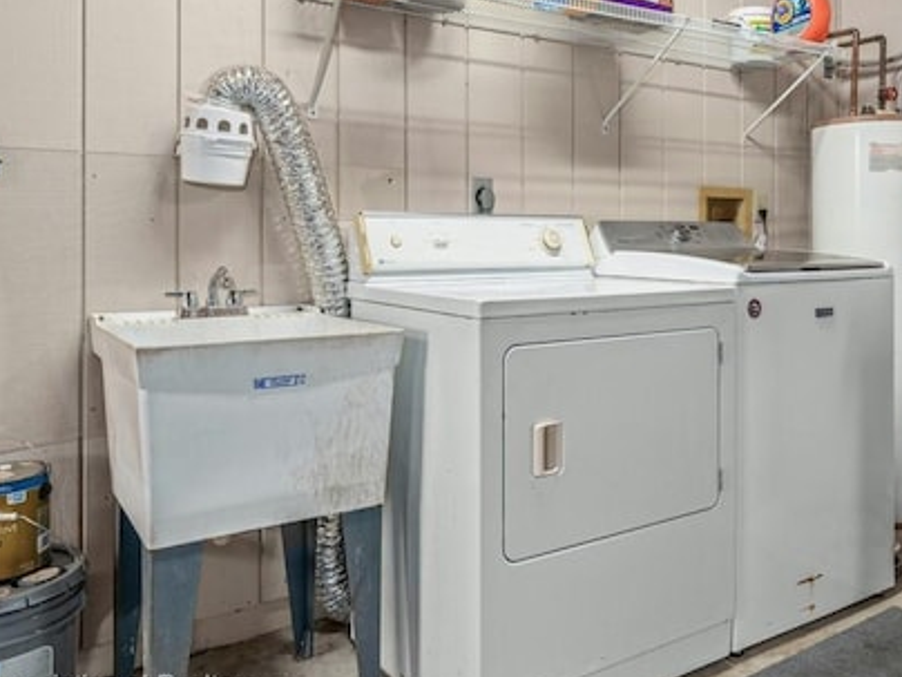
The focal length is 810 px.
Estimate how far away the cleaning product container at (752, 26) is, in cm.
286.9
